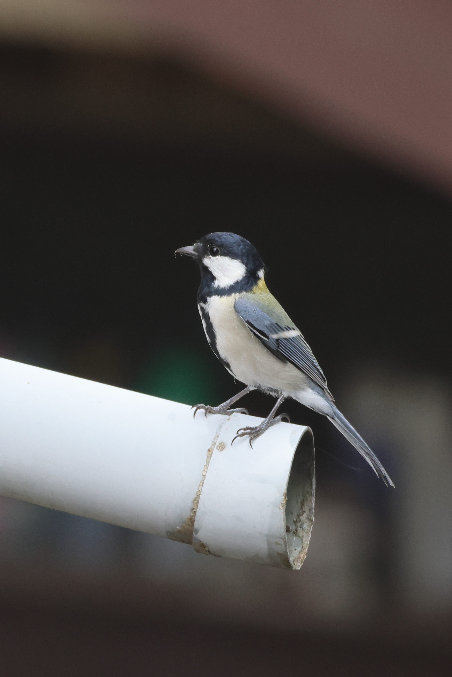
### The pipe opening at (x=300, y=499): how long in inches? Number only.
2.0

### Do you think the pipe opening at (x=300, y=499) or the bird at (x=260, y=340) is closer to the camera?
pipe opening

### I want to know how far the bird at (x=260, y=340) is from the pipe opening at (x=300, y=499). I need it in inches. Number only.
5.3

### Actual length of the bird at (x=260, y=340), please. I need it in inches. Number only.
5.9

